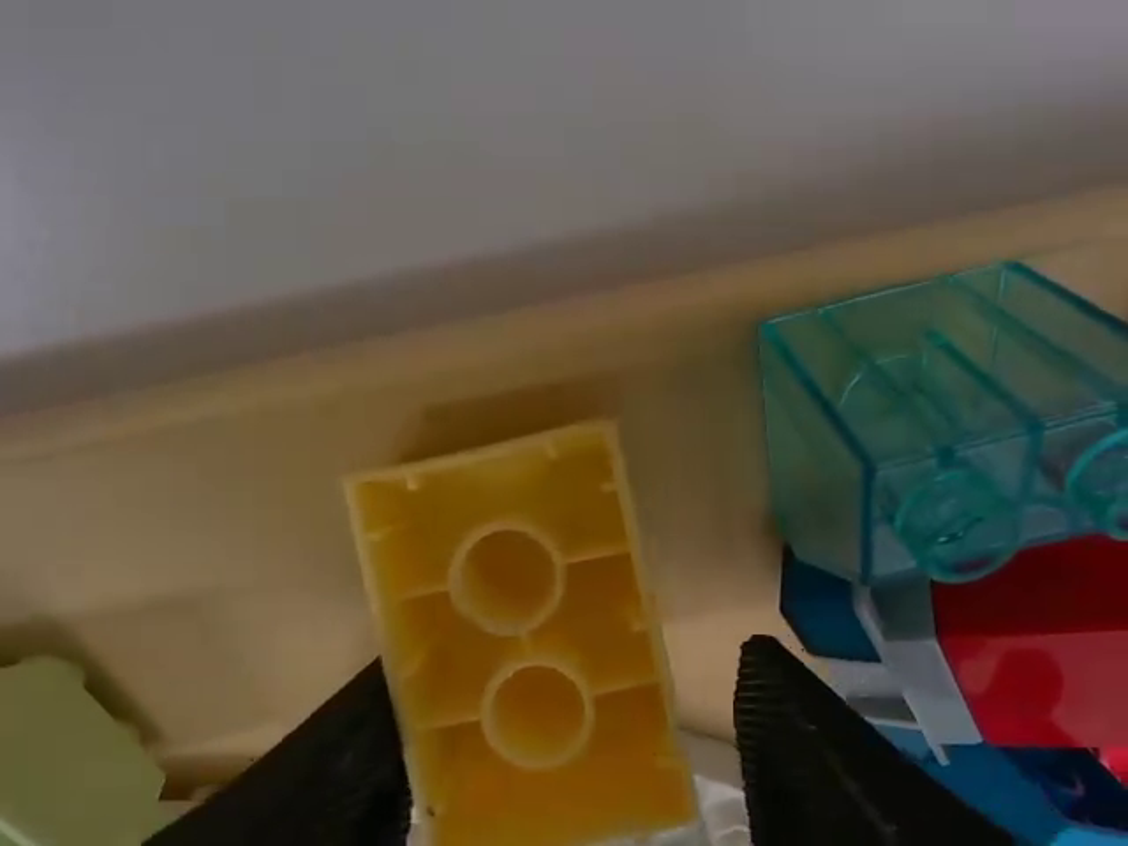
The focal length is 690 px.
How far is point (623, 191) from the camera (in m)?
0.076
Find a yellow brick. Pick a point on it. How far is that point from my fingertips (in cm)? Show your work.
Where the fingertips would meet: at (582, 679), depth ~ 9.5 cm
Yellow brick: at (513, 661), depth ~ 7.9 cm
Forward = object depth - fingertip depth = 7.9 - 9.5 = -1.6 cm
Right of the fingertips ~ -0.8 cm
Down from the fingertips ~ -0.8 cm
Distance = sqrt(forward**2 + right**2 + down**2) = sqrt((-1.6)**2 + (-0.8)**2 + (-0.8)**2) = 2.0 cm
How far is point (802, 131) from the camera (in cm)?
7.5
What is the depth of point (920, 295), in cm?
8.1
